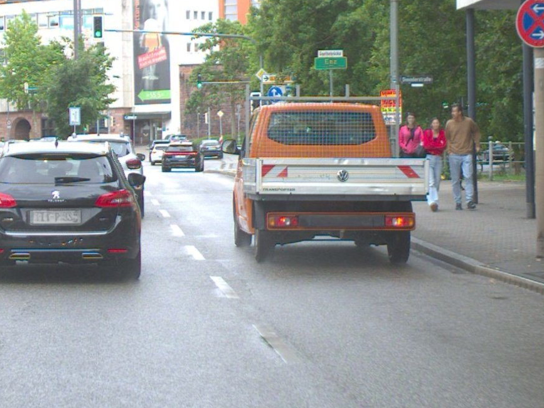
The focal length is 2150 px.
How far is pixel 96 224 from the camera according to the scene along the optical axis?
69.9 feet

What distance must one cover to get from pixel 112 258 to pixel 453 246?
319 inches

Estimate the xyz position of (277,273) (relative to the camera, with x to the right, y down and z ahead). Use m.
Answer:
(0.07, 0.79, 24.38)

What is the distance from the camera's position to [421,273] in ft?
81.3

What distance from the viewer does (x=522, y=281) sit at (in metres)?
22.8

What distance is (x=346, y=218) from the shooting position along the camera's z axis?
85.0ft

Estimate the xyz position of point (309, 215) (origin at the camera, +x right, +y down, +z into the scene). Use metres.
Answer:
(0.43, 0.13, 24.88)

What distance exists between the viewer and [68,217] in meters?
21.3

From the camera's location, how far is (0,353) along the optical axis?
1546 cm

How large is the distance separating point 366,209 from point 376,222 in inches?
87.9

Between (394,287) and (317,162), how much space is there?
14.2 ft

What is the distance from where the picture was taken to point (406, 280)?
23.5 m

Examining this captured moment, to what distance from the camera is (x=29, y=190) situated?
2131 cm

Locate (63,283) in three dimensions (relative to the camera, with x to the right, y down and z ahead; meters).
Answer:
(-2.21, 0.83, 22.66)

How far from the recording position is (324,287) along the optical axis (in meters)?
22.3
